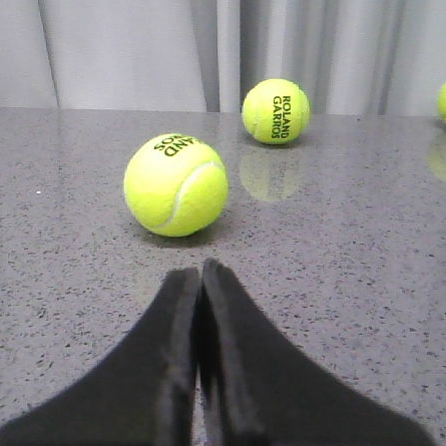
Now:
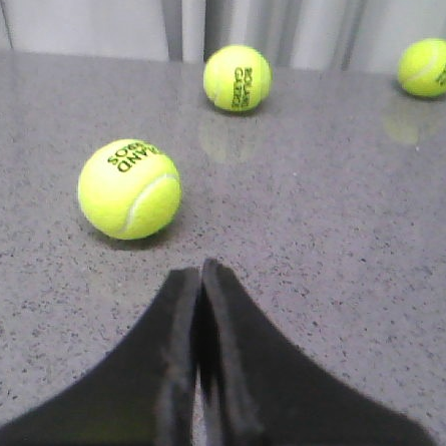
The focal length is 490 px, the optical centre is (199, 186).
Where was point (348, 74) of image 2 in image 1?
[385, 117]
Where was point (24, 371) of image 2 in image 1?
[68, 346]
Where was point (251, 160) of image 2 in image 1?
[295, 179]
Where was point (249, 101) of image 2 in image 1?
[288, 131]
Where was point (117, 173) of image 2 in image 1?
[164, 158]
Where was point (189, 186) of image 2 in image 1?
[235, 199]
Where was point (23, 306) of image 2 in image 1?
[67, 291]
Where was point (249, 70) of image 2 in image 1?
[287, 98]
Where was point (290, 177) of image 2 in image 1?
[338, 191]
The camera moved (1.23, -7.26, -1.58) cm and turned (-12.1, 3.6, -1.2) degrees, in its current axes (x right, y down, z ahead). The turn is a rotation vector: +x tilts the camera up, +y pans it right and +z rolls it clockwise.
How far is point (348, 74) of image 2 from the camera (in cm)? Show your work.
In image 1: (385, 117)
Lens distortion: small
Corrected for the turn = (385, 117) rotated by (12.1, -3.6, 1.2) degrees = (362, 13)
Disparity in y = 13 - 74 = -61 px
Pixels from centre = 13 - 186 = -173 px
Depth = (focal length * move down - pixels from centre * move ahead) / disparity = (490 * (-7.26) - (-173) * (-1.58)) / (-61) = (-3557.4 - 273.34) / (-61) = -3830.74 / (-61) = 62.8 cm
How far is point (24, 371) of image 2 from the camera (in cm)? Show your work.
In image 1: (68, 346)
Lens distortion: small
Corrected for the turn = (68, 346) rotated by (12.1, -3.6, 1.2) degrees = (39, 236)
Disparity in y = 236 - 371 = -135 px
Pixels from centre = 236 - 186 = 50 px
Depth = (focal length * move down - pixels from centre * move ahead) / disparity = (490 * (-7.26) - 50 * (-1.58)) / (-135) = (-3557.4 - (-79)) / (-135) = -3478.4 / (-135) = 25.8 cm
